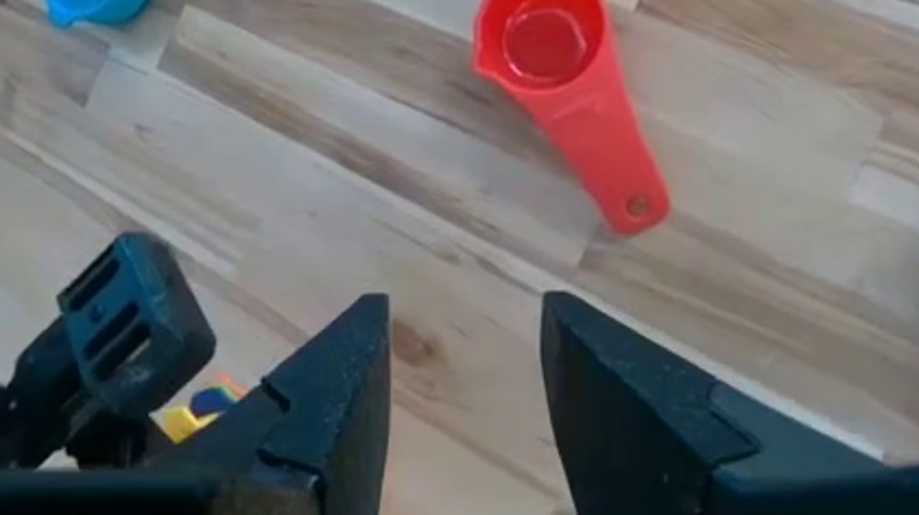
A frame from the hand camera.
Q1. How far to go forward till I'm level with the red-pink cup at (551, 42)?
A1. Something like 0.254 m.

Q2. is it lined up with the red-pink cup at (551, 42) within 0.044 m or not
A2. nope

